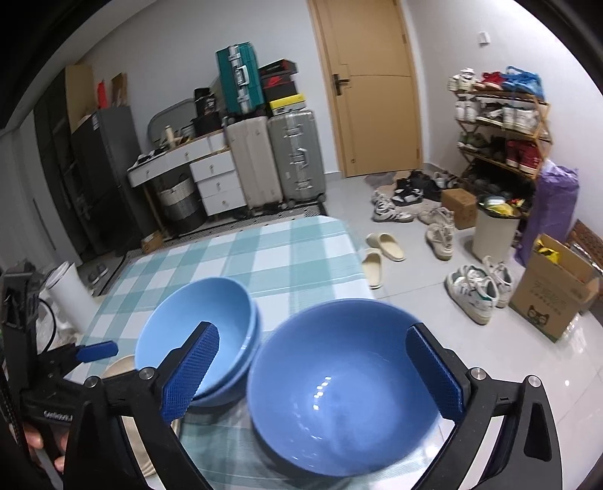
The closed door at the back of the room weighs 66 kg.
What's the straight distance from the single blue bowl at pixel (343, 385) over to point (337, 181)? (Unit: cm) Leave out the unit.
221.3
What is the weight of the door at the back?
66 kg
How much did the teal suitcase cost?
Can't tell from the photo
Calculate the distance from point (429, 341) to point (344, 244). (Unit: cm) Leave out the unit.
39.3
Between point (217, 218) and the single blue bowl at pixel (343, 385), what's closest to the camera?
single blue bowl at pixel (343, 385)
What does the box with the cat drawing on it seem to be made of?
Cardboard
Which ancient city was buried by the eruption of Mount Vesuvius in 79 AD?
Pompeii was buried by that eruption, along with nearby Herculaneum.
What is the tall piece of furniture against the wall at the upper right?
A shoe rack
